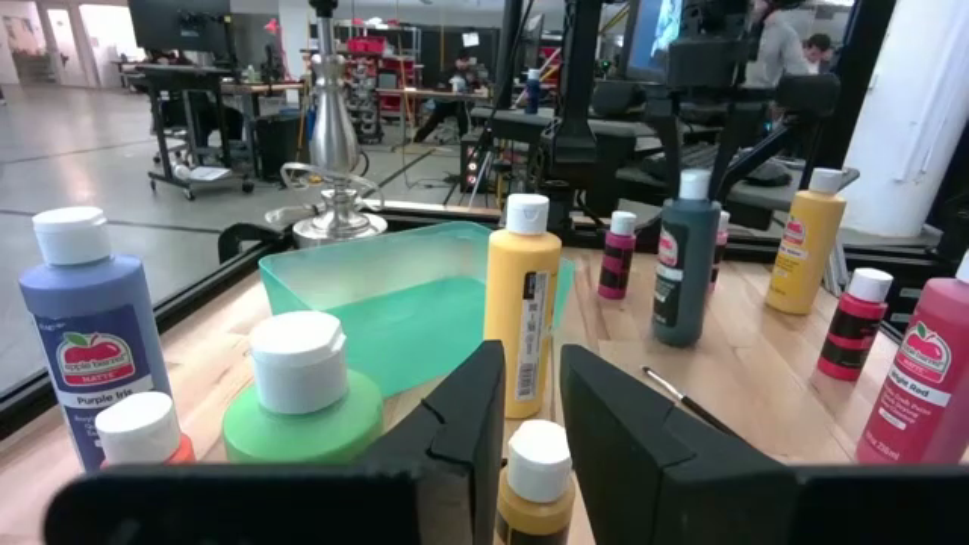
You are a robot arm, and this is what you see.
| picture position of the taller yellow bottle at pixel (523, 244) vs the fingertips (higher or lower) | higher |
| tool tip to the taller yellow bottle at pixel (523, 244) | 21.5 centimeters |
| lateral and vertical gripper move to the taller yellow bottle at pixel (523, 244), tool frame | right by 1.1 centimeters / down by 3.4 centimeters |
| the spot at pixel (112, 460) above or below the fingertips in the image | below |
